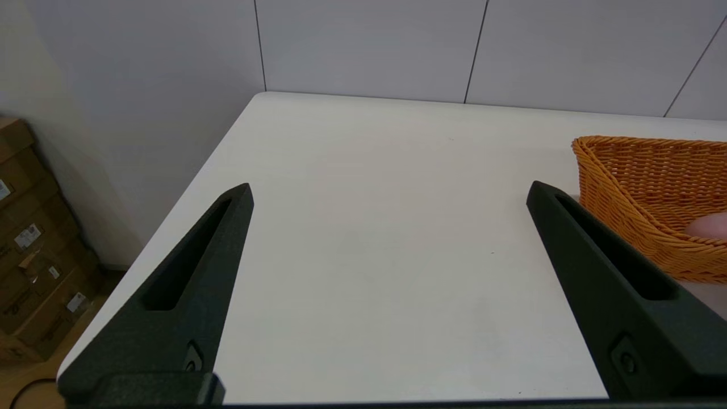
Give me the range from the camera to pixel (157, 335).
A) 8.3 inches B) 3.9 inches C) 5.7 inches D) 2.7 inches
D) 2.7 inches
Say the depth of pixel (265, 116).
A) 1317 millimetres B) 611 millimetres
B) 611 millimetres
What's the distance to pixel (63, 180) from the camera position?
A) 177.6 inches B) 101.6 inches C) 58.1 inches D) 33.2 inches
D) 33.2 inches
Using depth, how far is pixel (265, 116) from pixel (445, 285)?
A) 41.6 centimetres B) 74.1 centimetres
A) 41.6 centimetres
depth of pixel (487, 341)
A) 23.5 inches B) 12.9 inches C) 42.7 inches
B) 12.9 inches
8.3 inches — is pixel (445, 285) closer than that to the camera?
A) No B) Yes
A) No
